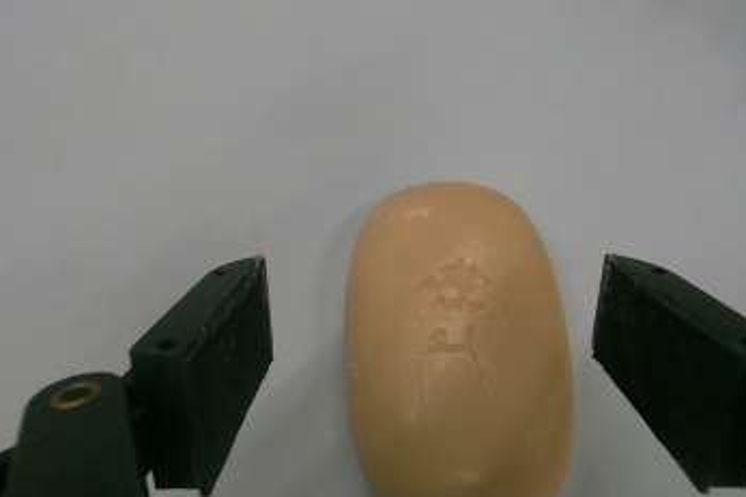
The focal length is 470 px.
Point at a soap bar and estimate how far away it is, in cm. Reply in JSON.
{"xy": [456, 341], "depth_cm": 11.2}
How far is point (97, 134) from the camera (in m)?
0.172
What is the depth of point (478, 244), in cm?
12.2
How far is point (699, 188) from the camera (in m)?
0.155
